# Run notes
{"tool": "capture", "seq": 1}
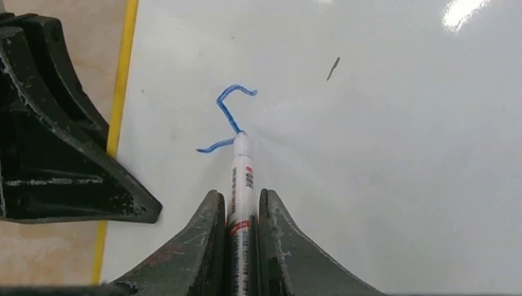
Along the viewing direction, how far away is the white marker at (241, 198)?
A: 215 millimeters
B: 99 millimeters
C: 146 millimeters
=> C
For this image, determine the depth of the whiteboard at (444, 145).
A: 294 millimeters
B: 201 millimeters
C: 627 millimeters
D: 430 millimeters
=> B
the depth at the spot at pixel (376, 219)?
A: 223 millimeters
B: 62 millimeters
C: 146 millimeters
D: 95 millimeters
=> A
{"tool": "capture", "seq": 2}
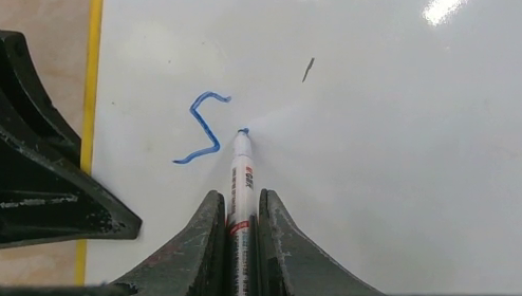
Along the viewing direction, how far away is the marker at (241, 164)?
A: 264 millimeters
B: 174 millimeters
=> B
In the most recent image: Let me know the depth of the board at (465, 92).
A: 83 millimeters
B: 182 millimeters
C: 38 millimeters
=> B
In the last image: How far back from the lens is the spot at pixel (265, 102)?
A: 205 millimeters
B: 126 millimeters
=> A
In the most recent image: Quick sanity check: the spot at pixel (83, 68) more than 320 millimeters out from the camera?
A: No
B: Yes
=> B
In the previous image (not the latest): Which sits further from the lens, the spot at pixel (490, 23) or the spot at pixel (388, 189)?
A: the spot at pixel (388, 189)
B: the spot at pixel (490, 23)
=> A
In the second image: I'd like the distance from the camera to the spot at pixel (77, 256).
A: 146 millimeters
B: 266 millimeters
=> B
